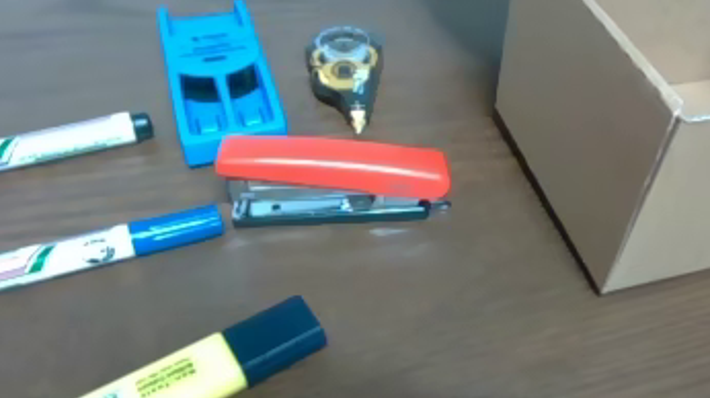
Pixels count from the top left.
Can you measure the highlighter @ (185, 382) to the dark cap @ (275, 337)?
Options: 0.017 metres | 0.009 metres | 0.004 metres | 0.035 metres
0.035 metres
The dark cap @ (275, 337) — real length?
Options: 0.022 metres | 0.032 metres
0.032 metres
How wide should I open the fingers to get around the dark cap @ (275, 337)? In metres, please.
0.022 metres
